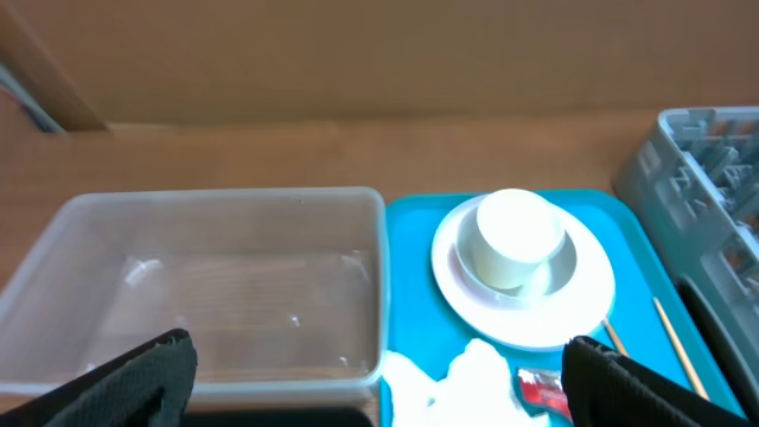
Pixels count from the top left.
For alignment with the small cup, what lateral step should the arm take (mm)? Reply in plain English.
Probably 122 millimetres to the right.

how much further does the gripper need to advance to be level with the small cup
I need it in mm. Reply in plain English.
Close to 231 millimetres.

